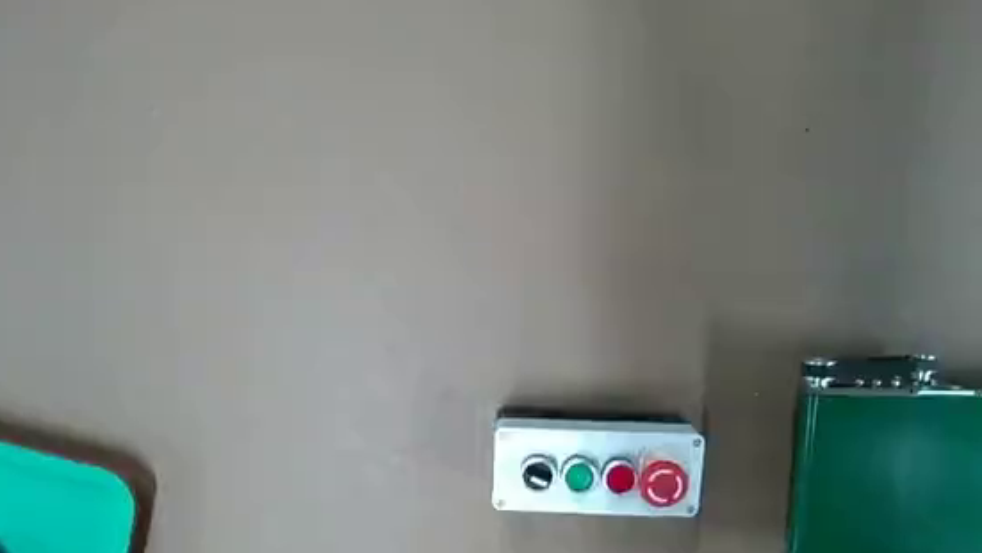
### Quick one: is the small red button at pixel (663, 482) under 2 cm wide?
nope

